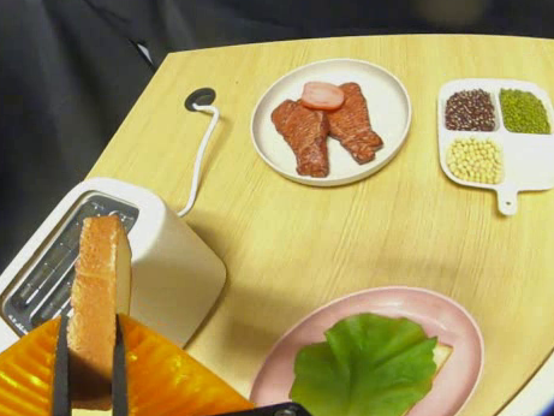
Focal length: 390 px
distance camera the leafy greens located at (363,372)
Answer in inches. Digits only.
11.7
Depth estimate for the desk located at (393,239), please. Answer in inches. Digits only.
15.6
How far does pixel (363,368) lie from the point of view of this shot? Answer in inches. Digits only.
11.8
